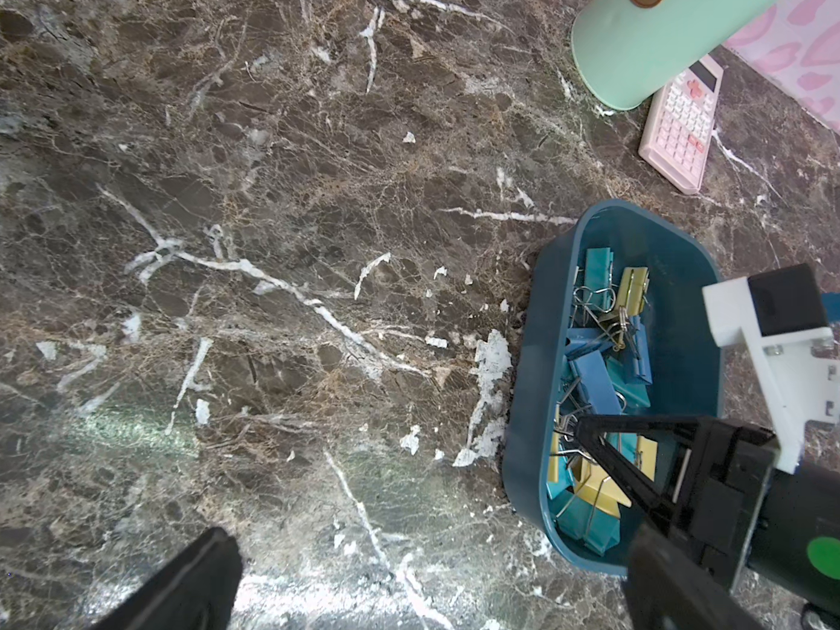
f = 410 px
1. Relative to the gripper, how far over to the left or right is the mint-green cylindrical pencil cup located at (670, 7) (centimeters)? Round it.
right by 19
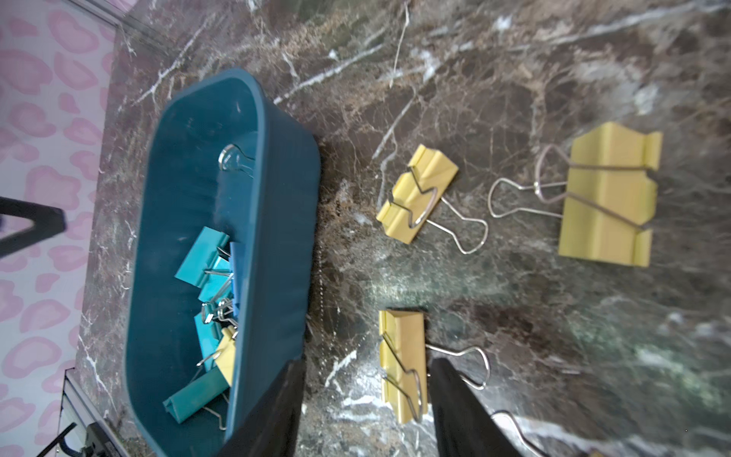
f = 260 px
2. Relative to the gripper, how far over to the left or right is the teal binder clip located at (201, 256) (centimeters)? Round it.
left by 15
